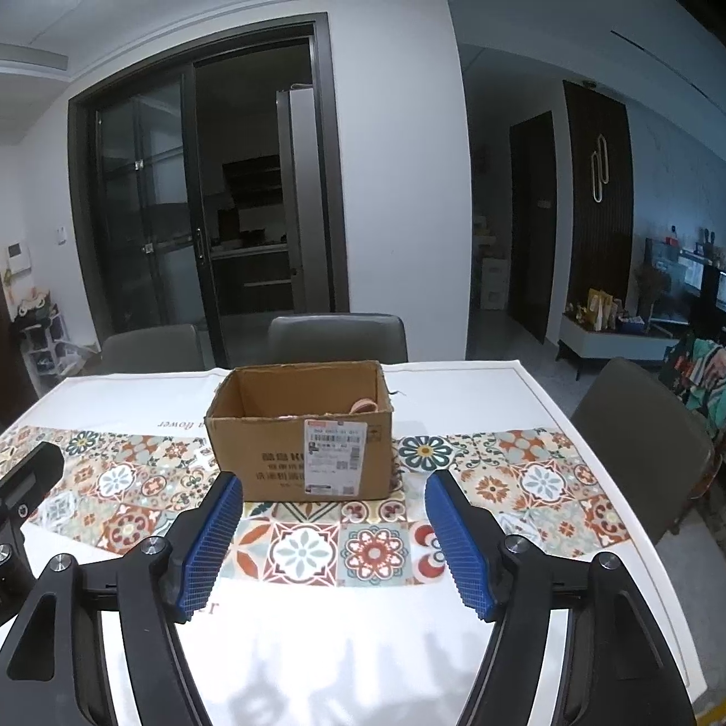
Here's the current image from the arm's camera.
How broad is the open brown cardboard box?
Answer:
For the open brown cardboard box, the width is 228 mm.
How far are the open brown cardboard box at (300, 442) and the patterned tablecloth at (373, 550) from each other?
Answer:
The distance from the open brown cardboard box to the patterned tablecloth is 164 mm.
